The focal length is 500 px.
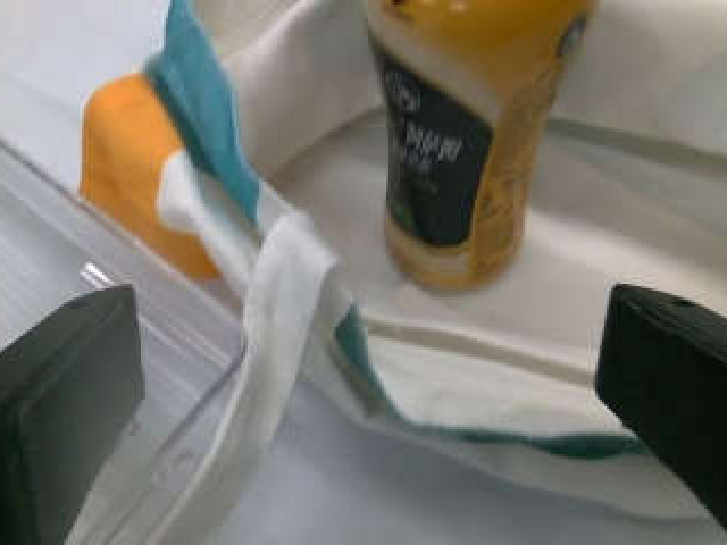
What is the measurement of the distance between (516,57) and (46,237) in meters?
0.23

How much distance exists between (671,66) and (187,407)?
0.715ft

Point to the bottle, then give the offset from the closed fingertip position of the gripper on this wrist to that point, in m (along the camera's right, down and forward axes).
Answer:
[471,137], offset (0.031, -0.045, 0.032)

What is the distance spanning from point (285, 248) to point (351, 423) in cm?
9.1

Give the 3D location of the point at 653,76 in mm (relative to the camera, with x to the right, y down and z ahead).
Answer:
(100, -69, 180)

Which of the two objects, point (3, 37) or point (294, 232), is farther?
point (3, 37)

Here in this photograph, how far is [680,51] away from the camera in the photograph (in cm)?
17.2

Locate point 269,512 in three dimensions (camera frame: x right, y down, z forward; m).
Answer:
(-0.035, 0.089, 0.180)

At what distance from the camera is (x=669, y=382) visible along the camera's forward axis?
3.16 inches

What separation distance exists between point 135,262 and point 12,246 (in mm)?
67

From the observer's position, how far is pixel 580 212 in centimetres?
23.9

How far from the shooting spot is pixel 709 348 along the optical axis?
7.4cm

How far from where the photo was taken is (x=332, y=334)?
0.491 feet

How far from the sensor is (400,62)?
5.09 inches

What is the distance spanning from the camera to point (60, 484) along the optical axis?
63 mm

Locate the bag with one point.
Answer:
(296, 298)

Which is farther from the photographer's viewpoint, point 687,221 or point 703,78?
point 687,221

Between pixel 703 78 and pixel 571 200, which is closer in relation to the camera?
pixel 703 78

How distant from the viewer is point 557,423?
125mm
